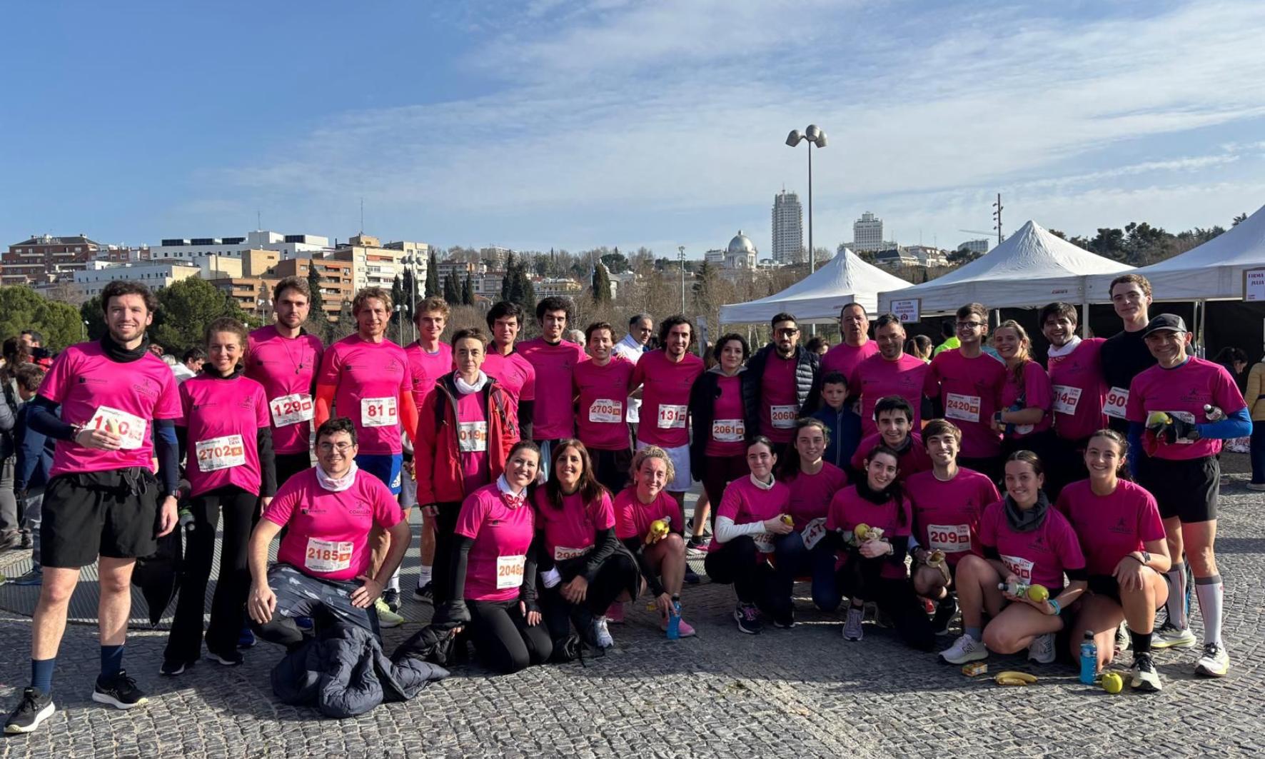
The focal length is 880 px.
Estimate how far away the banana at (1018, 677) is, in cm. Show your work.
Edges: (994, 678), (1037, 678)
Physical size ~ 20.3 cm
Apparent size = 1037 - 994 = 43 px
Distance from the camera = focal length * physical size / apparent size = 880 * 20.3 / 43 = 415.4 cm
